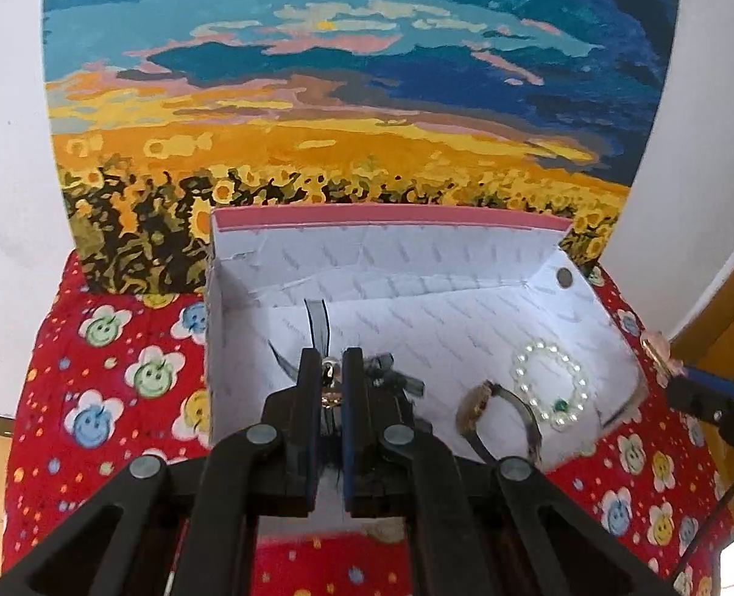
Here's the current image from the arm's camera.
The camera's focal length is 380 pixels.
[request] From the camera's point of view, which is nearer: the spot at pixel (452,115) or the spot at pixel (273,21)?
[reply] the spot at pixel (273,21)
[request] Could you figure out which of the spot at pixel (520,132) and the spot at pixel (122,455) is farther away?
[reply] the spot at pixel (520,132)
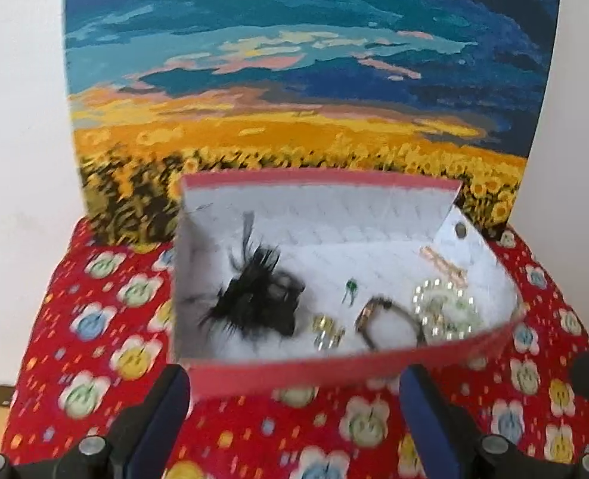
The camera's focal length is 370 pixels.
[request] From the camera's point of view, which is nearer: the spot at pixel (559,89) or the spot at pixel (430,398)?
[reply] the spot at pixel (430,398)
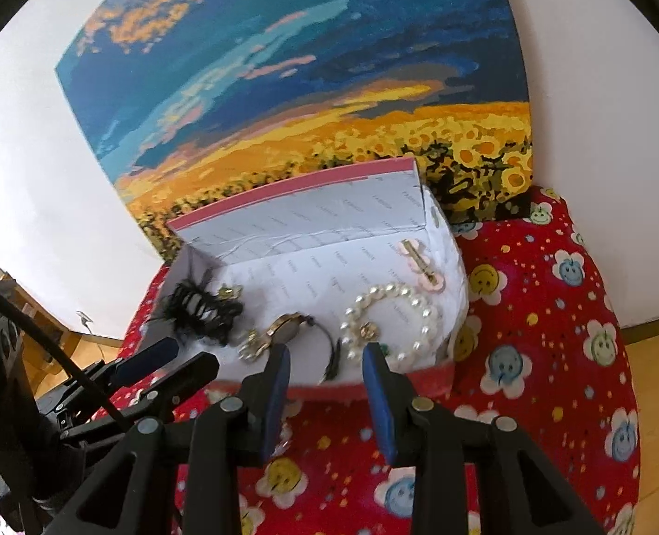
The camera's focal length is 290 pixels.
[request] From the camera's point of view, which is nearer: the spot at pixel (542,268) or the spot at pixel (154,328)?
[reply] the spot at pixel (542,268)
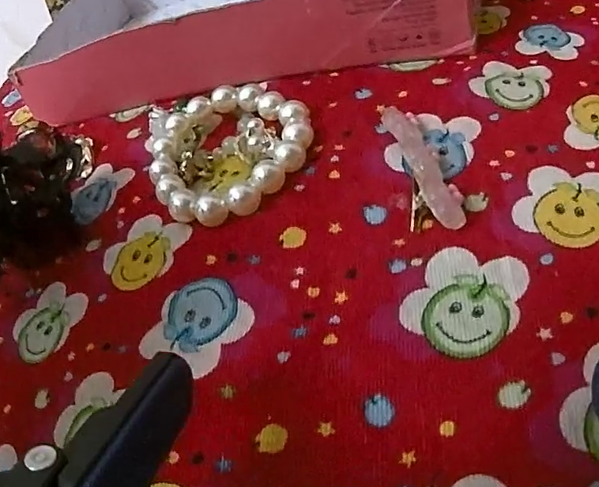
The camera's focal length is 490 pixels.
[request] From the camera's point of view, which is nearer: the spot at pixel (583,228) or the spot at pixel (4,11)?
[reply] the spot at pixel (583,228)
